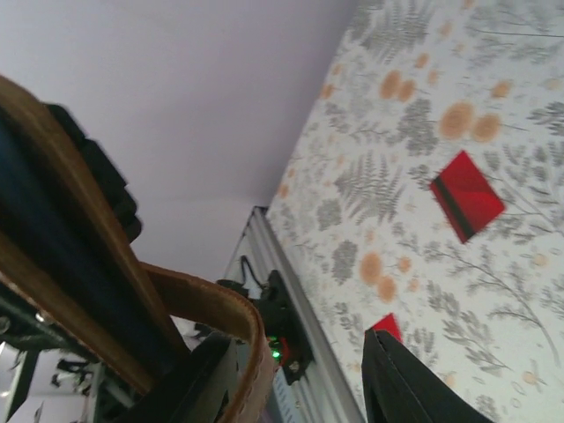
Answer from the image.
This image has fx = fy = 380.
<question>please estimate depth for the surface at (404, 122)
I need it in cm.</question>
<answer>46.9 centimeters</answer>
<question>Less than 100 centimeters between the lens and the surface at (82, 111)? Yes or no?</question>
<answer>yes</answer>
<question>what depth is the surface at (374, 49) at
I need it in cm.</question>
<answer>56.4 centimeters</answer>
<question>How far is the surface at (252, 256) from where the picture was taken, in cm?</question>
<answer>80.2 centimeters</answer>
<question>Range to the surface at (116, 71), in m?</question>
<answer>0.649 meters</answer>
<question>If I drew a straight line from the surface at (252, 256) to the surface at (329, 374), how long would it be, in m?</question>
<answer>0.359 meters</answer>
